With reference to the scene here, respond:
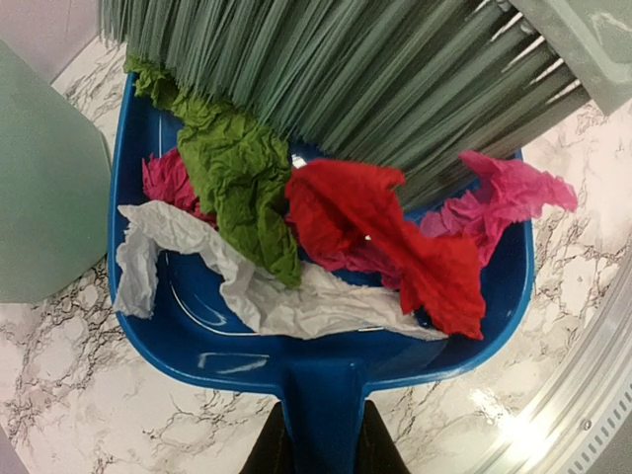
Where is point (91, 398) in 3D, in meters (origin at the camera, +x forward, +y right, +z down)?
(0.263, -0.239, 0.160)

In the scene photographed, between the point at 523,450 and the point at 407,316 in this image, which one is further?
the point at 523,450

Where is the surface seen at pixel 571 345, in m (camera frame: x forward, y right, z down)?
(0.233, 0.224, 0.091)

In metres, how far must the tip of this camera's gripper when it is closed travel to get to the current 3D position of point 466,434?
0.211

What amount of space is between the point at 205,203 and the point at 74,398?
35.2 centimetres

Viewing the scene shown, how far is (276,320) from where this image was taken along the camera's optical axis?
76 mm

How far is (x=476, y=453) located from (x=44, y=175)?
41.2cm

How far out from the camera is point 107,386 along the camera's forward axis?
26.4 centimetres

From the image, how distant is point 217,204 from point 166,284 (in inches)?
1.39

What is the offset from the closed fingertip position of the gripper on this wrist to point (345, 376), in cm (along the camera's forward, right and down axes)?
(-1.3, 0.5, -1.9)

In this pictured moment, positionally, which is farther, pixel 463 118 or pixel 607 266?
pixel 607 266

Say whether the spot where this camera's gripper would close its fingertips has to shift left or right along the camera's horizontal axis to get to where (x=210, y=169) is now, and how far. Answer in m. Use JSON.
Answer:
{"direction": "left", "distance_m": 0.027}

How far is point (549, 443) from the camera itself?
0.719 ft

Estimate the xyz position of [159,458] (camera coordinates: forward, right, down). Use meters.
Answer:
(0.247, -0.156, 0.206)

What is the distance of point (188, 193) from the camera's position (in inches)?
3.33

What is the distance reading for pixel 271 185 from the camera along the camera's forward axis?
7.7 cm

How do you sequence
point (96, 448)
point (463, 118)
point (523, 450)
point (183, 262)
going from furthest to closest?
point (96, 448)
point (523, 450)
point (183, 262)
point (463, 118)

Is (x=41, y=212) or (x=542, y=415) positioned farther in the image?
(x=542, y=415)

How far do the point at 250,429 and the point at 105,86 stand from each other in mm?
427

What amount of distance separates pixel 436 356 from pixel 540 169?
0.906 ft

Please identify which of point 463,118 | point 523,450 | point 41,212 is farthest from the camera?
point 523,450

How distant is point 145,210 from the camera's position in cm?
7.6

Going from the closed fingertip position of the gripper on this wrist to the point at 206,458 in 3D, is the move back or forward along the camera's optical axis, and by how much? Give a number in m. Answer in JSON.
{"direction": "forward", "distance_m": 0.152}

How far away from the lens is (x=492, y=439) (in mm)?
226

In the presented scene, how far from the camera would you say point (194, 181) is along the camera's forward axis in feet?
0.255

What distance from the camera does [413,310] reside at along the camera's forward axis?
7.6 cm

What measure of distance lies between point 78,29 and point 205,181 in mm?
547
